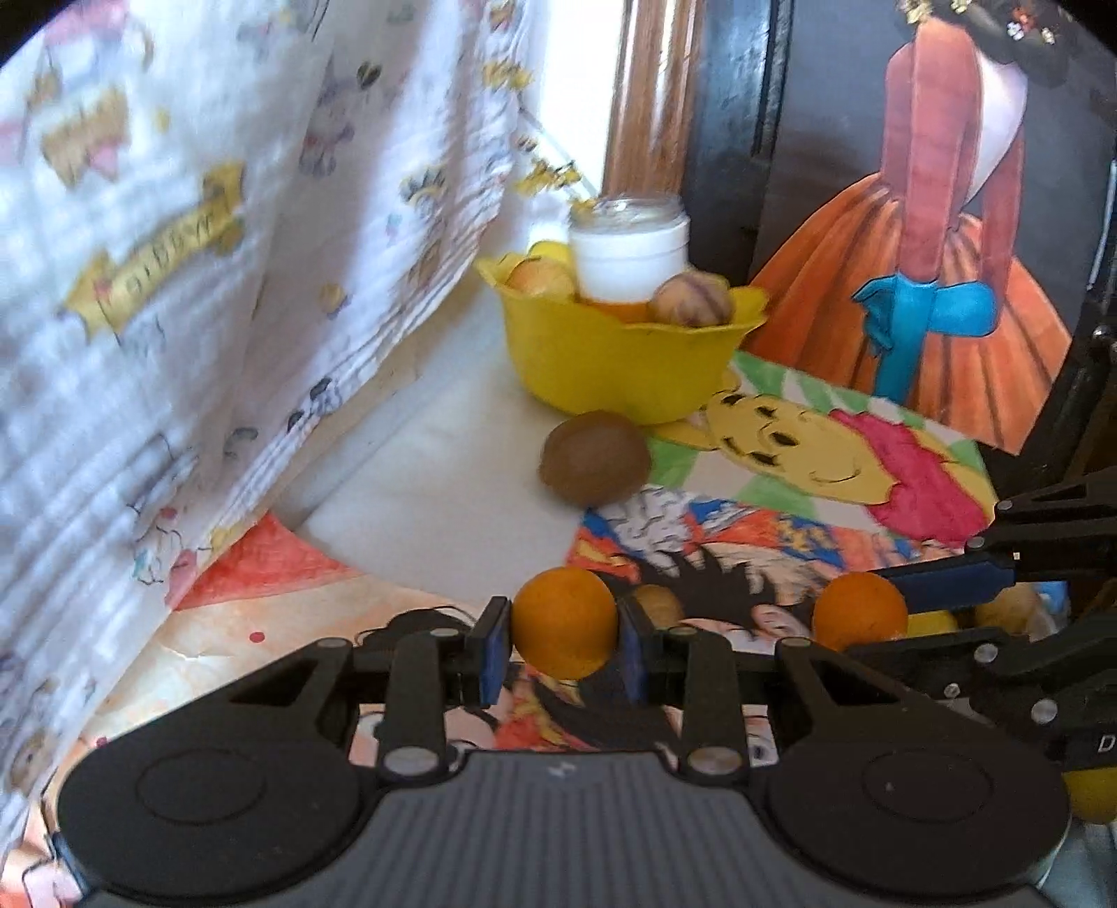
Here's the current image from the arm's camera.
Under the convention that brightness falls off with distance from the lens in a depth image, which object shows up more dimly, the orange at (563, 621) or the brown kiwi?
the brown kiwi
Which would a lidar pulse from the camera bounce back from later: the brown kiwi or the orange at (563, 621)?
the brown kiwi
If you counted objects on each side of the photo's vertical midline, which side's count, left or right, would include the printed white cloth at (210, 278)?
left
